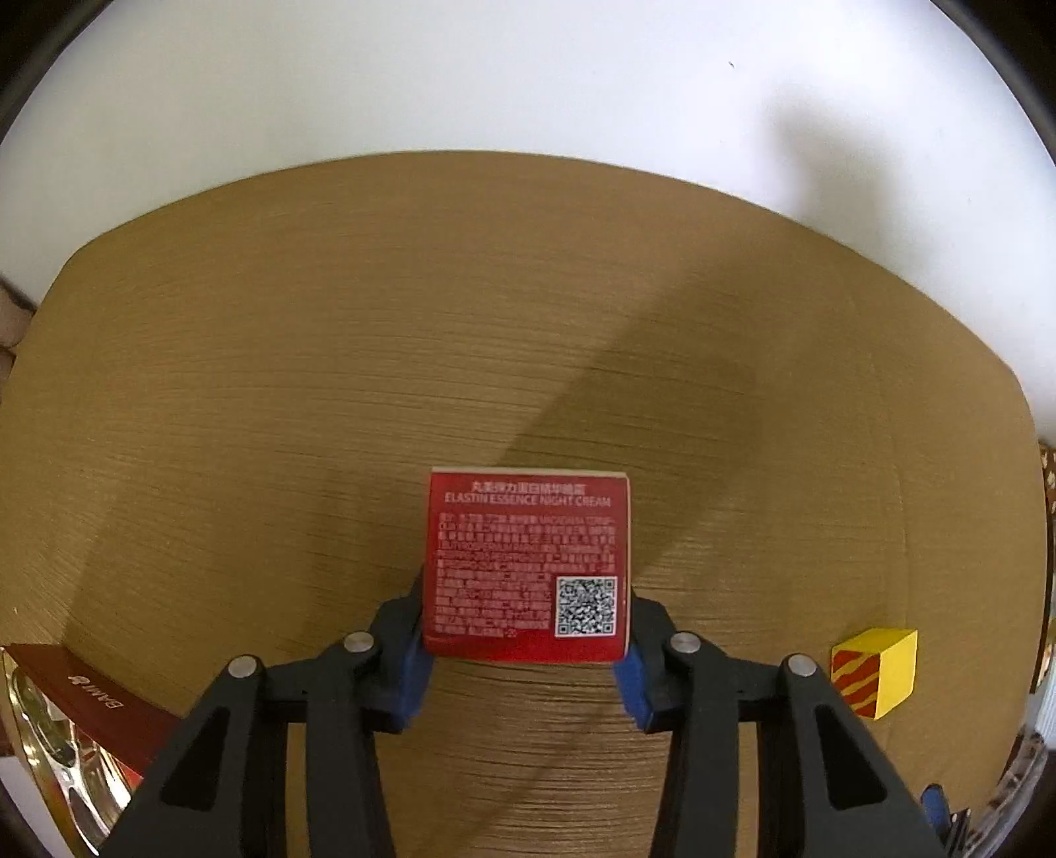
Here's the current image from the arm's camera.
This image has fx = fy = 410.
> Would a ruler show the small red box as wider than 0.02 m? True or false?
True
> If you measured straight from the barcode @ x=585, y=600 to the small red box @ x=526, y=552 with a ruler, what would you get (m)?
About 0.016 m, straight-line.
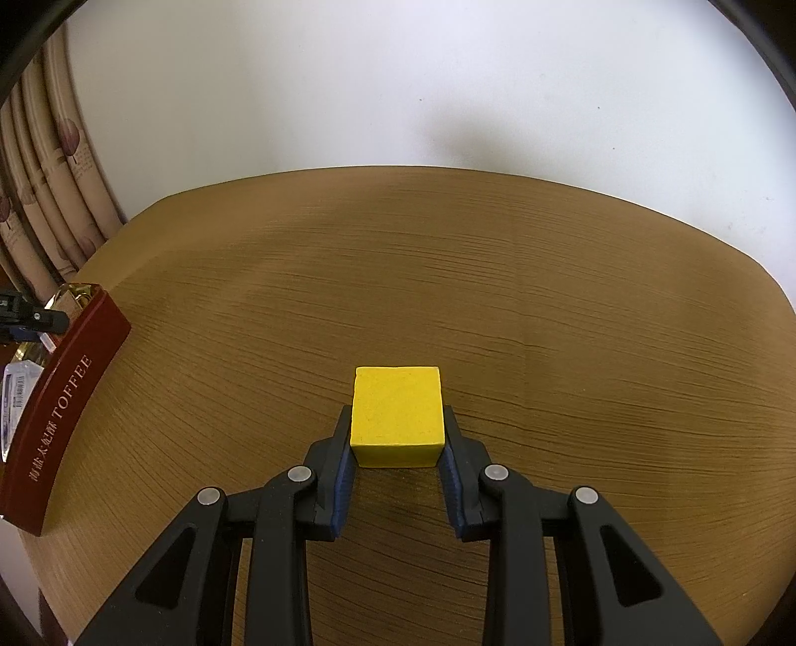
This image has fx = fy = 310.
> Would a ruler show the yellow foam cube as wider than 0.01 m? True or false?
True
